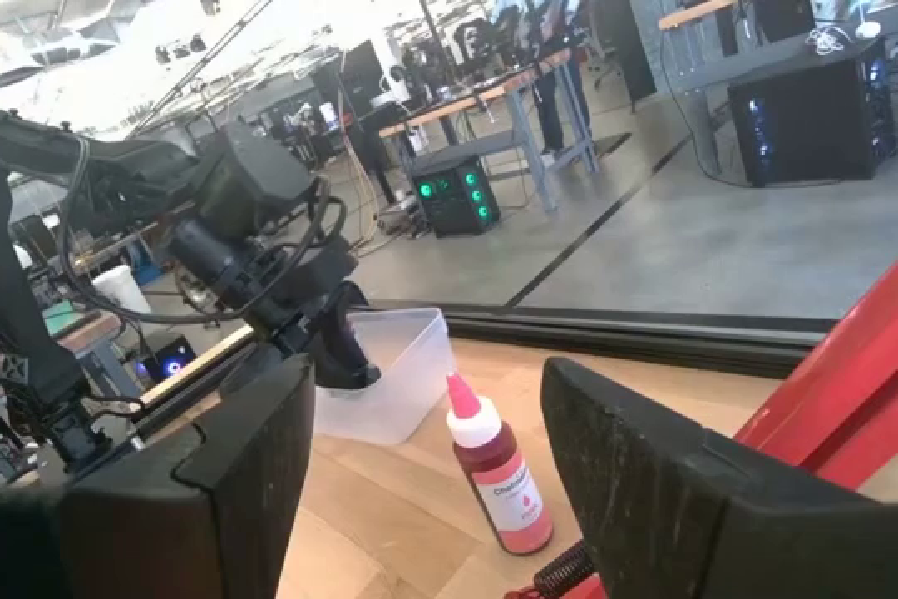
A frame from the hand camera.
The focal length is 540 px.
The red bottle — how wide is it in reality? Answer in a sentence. A gripper closing on the red bottle needs an opening of about 3.2 cm.
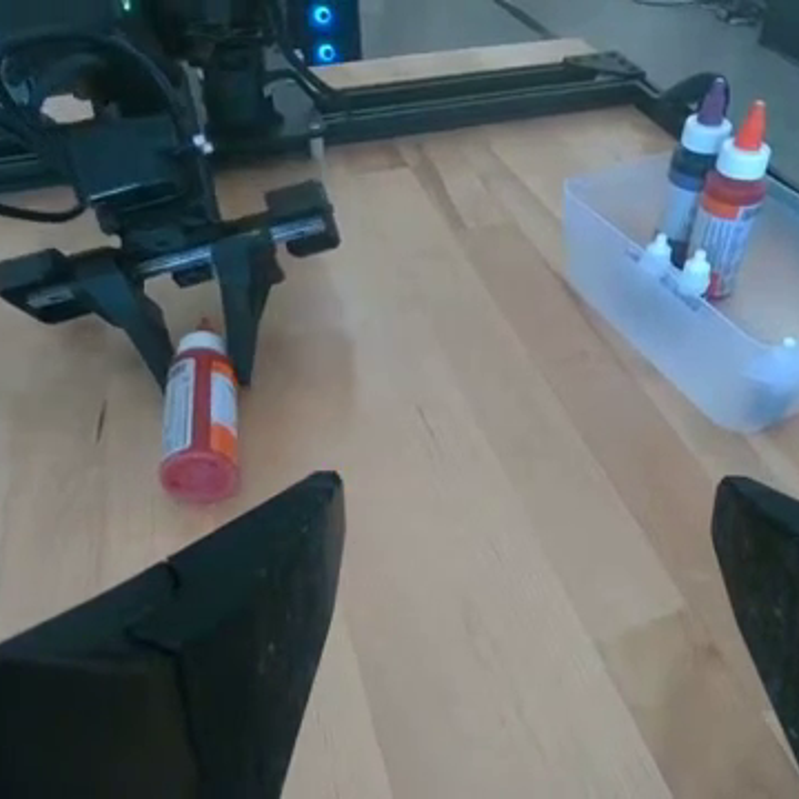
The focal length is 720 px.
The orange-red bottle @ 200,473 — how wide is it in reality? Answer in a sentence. A gripper closing on the orange-red bottle @ 200,473 needs an opening of about 3.3 cm.
